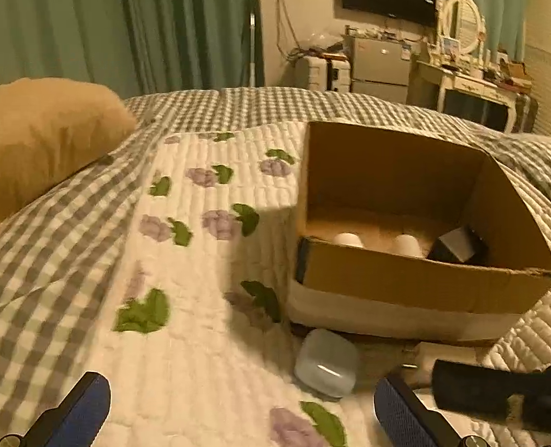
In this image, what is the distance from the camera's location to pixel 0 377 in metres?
0.099

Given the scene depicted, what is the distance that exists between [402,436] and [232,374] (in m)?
0.123

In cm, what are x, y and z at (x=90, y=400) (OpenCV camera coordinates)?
(-5.8, 5.3, 7.7)

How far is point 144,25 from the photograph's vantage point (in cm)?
186.9

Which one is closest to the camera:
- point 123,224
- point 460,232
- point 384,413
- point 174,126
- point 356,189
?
point 384,413

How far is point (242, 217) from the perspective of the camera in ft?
1.149

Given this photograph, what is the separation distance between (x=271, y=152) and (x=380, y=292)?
319 mm

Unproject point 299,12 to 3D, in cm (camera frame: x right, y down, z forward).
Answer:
(20.5, -151.6, 191.9)

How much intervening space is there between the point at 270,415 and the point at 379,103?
673mm

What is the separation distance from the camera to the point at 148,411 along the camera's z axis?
12.0 centimetres

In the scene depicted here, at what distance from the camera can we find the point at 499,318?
20.9cm

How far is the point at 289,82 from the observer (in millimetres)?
2211

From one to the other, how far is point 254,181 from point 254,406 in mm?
293

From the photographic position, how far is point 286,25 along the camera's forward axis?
1.981 metres

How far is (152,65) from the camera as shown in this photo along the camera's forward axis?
2.065 metres

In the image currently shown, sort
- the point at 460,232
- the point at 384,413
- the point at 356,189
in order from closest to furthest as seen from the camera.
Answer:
the point at 384,413, the point at 460,232, the point at 356,189

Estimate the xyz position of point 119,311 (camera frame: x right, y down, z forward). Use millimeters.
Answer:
(-87, 47, 159)

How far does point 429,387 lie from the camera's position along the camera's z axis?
7.91 inches

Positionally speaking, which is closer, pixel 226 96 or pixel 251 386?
pixel 251 386

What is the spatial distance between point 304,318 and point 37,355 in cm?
18.2

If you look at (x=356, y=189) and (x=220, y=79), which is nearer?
(x=356, y=189)

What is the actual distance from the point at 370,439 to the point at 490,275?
0.456 ft

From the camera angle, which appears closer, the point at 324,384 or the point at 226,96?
the point at 324,384
